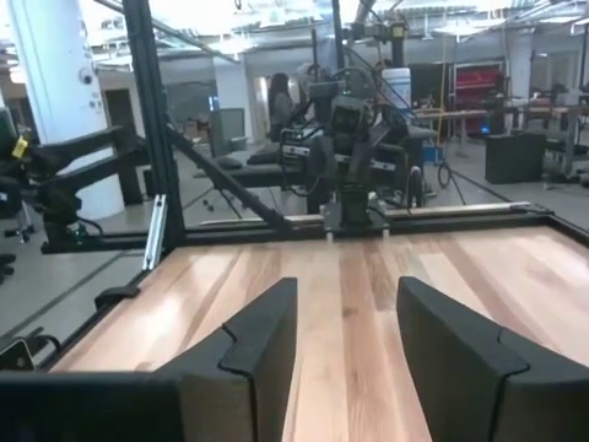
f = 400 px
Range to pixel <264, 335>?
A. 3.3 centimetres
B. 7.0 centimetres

B. 7.0 centimetres

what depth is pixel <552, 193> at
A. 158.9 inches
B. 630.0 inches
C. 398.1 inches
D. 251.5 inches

A. 158.9 inches

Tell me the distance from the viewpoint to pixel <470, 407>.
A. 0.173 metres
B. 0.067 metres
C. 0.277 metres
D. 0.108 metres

B. 0.067 metres

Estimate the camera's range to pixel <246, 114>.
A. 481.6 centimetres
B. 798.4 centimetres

A. 481.6 centimetres

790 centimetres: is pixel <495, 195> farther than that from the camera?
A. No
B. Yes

A. No

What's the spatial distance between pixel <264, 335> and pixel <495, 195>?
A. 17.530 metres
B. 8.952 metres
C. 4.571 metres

C. 4.571 metres

